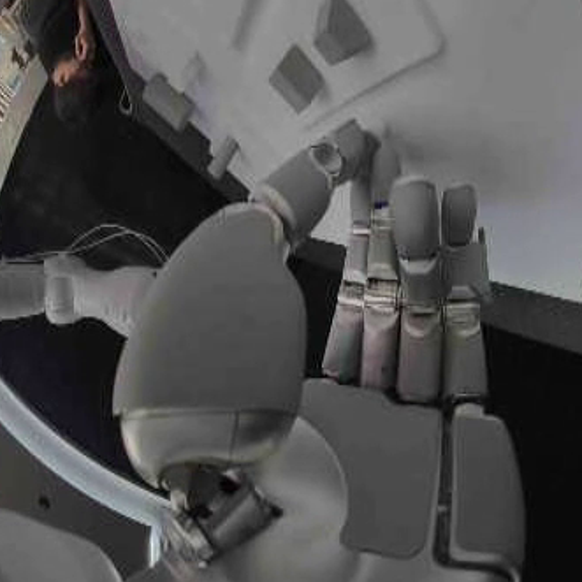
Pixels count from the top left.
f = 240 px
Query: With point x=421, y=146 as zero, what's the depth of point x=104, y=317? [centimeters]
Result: 29.3
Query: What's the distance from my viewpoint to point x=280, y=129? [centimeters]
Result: 17.2
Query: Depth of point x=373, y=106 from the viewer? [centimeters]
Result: 10.1
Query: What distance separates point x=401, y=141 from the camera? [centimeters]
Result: 10.9
